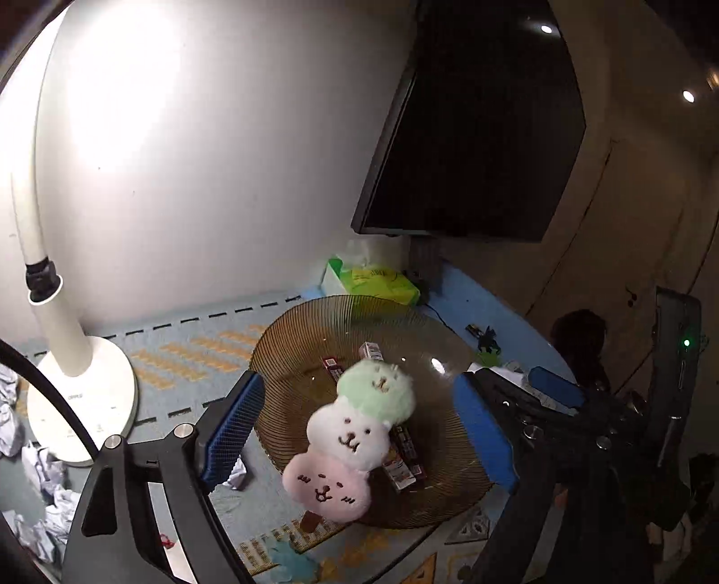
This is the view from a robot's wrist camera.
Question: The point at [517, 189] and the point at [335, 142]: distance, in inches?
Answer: Around 15.1 in, point to point.

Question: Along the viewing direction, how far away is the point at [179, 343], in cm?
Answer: About 28.6 cm from the camera.

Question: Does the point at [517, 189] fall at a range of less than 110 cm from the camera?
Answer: Yes

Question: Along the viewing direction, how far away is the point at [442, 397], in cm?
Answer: Roughly 31.1 cm.

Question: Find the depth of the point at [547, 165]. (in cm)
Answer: Roughly 48.9 cm from the viewpoint.

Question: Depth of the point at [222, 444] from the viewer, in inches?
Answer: Close to 2.7 in.

